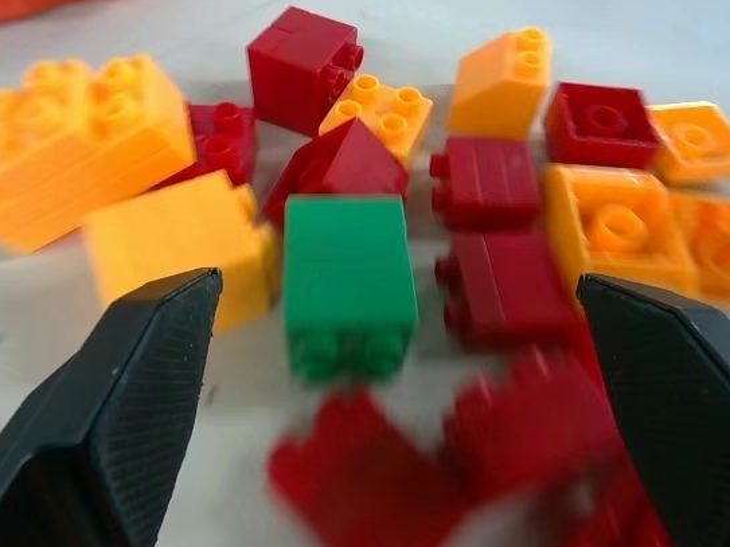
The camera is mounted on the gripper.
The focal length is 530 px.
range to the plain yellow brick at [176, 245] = 13.4 cm
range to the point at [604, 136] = 17.5 cm
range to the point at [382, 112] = 18.1 cm
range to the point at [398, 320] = 12.1 cm
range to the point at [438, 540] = 10.8 cm
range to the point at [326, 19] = 19.3 cm
